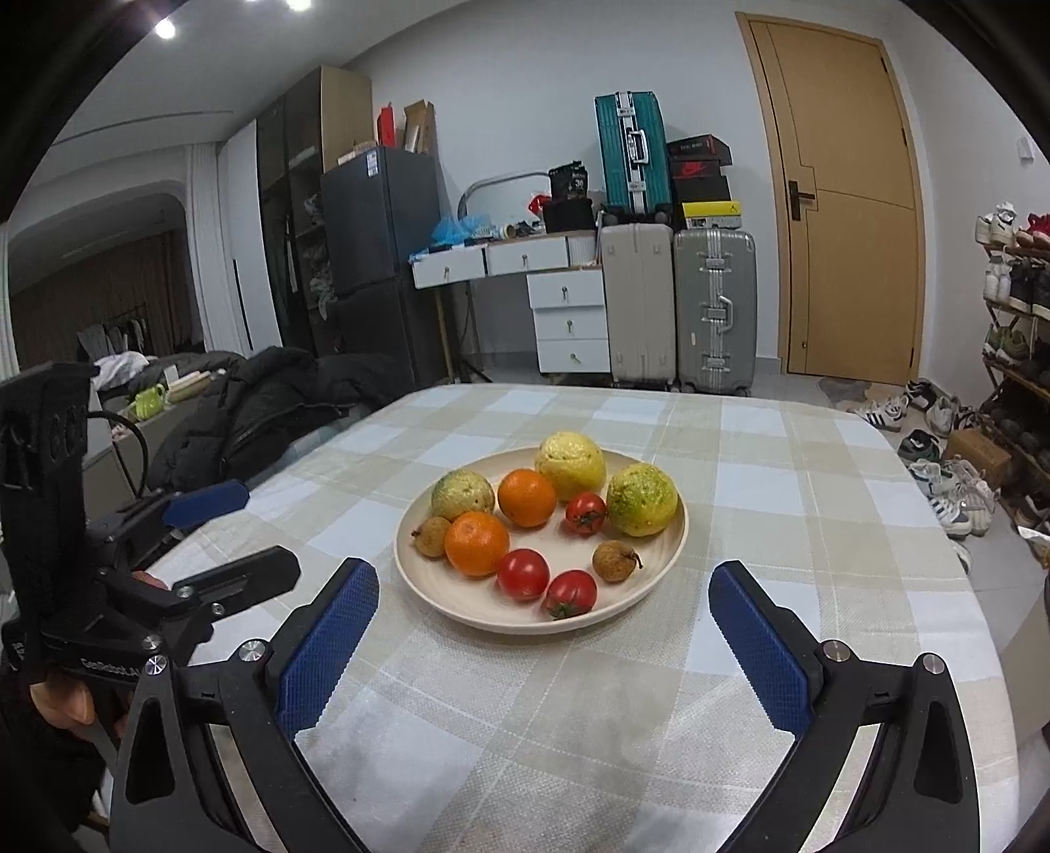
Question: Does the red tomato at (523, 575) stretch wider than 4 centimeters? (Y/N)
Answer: N

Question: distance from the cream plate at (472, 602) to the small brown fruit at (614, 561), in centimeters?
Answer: 8.8 centimeters

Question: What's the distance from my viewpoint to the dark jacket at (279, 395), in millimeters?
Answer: 692 millimeters

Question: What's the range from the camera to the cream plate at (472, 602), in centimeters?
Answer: 22.8 centimeters

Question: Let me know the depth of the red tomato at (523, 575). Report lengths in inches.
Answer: 8.4 inches

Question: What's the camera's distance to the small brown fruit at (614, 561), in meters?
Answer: 0.221 meters

